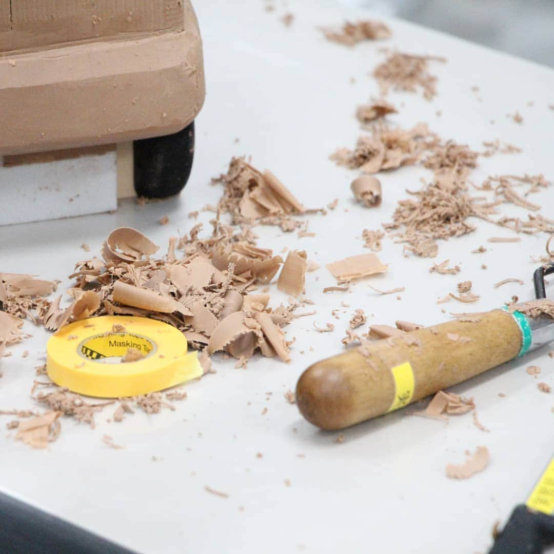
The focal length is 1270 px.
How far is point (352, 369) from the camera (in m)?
0.506
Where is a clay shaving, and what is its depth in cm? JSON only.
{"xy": [357, 267], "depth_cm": 63.9}
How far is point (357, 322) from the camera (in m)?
0.593
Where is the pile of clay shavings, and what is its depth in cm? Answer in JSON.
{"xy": [385, 149], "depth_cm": 76.8}
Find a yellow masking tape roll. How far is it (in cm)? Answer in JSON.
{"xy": [105, 350], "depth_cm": 56.5}
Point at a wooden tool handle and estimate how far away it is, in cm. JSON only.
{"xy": [404, 369], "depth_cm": 51.7}
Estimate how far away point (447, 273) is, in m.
0.642
